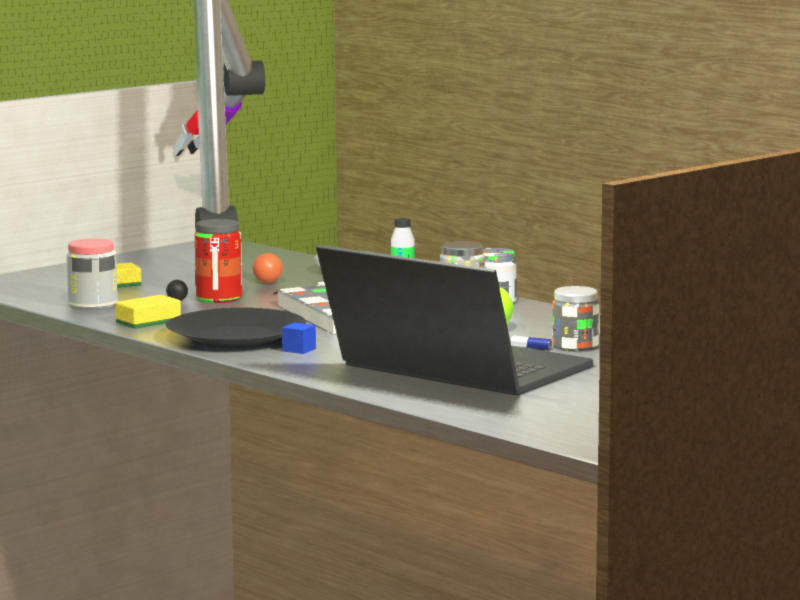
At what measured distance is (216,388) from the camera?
4598 millimetres

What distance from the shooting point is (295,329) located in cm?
353.0

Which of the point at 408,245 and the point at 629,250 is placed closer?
the point at 629,250

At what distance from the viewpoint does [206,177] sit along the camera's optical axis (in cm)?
399.6

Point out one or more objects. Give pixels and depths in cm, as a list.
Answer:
- laptop (431,323): 330.0 cm
- sponge (147,311): 372.5 cm

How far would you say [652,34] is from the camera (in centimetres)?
669.5

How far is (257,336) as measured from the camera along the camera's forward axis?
3.637 meters

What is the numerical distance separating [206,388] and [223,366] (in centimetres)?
111.1

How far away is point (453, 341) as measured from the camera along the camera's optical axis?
329.2 cm

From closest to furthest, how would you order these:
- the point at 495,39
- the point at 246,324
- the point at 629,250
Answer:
the point at 629,250 < the point at 246,324 < the point at 495,39

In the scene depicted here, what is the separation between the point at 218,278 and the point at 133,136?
0.573 m

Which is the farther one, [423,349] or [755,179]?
[423,349]

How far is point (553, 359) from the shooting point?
11.282 ft

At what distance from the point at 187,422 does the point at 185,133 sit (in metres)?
0.665

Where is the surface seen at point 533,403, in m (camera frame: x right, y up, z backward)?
(0.198, -0.154, -3.225)

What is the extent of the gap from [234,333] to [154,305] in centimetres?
16.8

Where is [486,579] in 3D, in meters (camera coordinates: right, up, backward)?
(0.202, -0.653, -5.074)

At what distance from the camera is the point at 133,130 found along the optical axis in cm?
434.2
